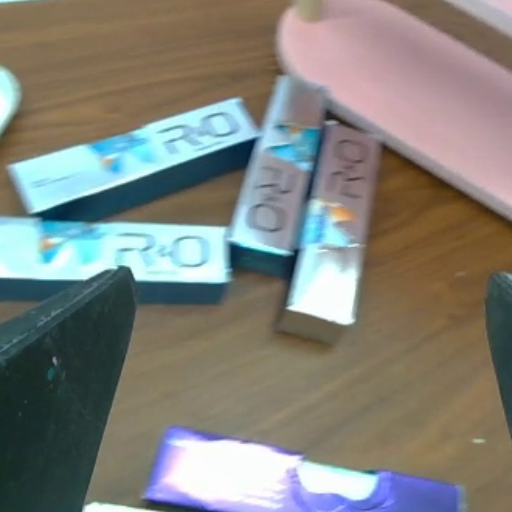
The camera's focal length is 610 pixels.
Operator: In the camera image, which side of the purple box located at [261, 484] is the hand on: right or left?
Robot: right
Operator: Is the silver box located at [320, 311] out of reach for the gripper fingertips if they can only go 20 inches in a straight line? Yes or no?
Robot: no
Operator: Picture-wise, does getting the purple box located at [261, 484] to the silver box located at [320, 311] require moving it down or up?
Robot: up
